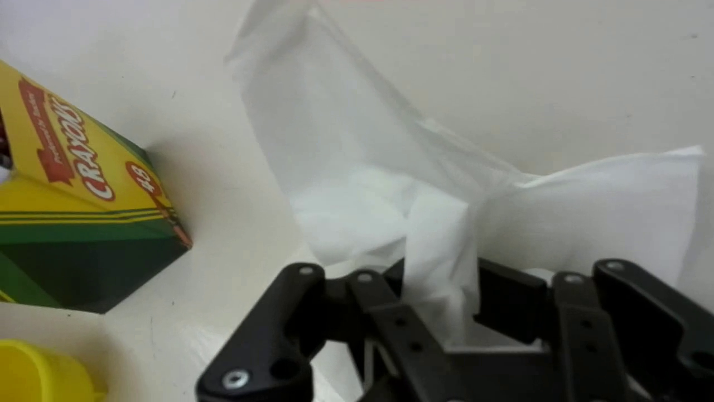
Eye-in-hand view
Question: Report the depth value at the crayon box at (84,168). (Unit: cm) Use a full sentence.
Answer: In camera coordinates, the crayon box at (84,168) has a depth of 16.0 cm.

Question: Give me the direct distance from the crayon box at (84,168) to point (300,281). (Unit: cm) Use a full sentence.
Answer: The actual distance between the crayon box at (84,168) and point (300,281) is close to 10.6 cm.

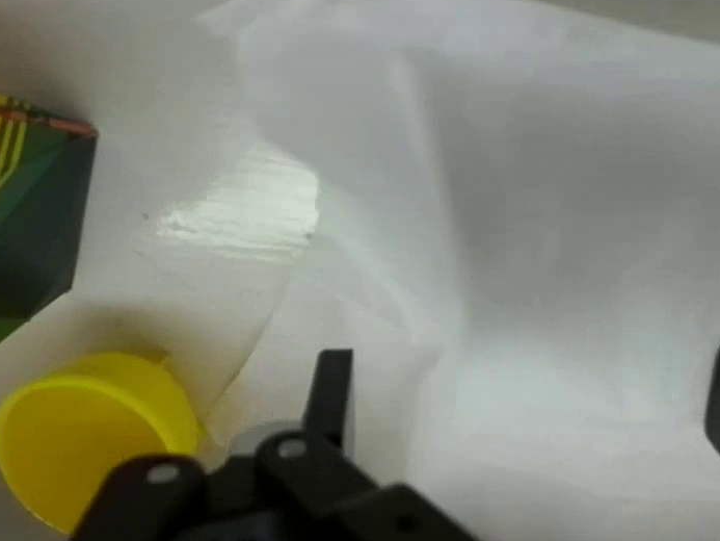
Question: Report the depth value at point (250,160). (Unit: cm) Use a full sentence.
Answer: In camera coordinates, point (250,160) has a depth of 21.8 cm.

Question: Give me the direct distance from the yellow cup at (87,422) to point (447,535). (Unit: cm) Use a full sentence.
Answer: The actual distance between the yellow cup at (87,422) and point (447,535) is close to 18.2 cm.

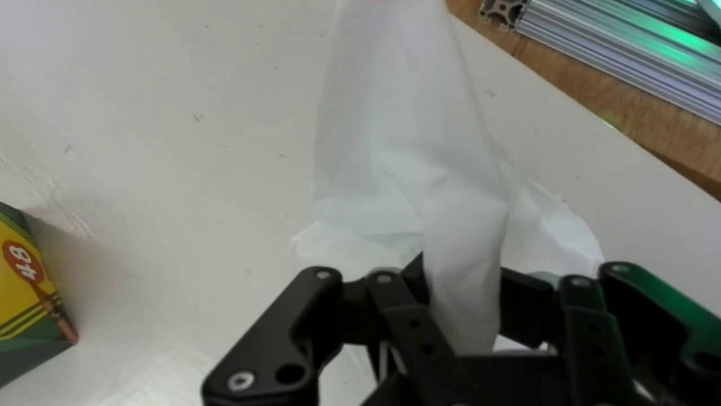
Question: Report the depth value at point (38,379). (Unit: cm) Use a full sentence.
Answer: In camera coordinates, point (38,379) has a depth of 17.7 cm.

Question: Give me the direct distance from the green-and-yellow cardboard crayon box at (25,287) to point (101,184). (Unit: cm) Use a full sentence.
Answer: The actual distance between the green-and-yellow cardboard crayon box at (25,287) and point (101,184) is close to 6.1 cm.

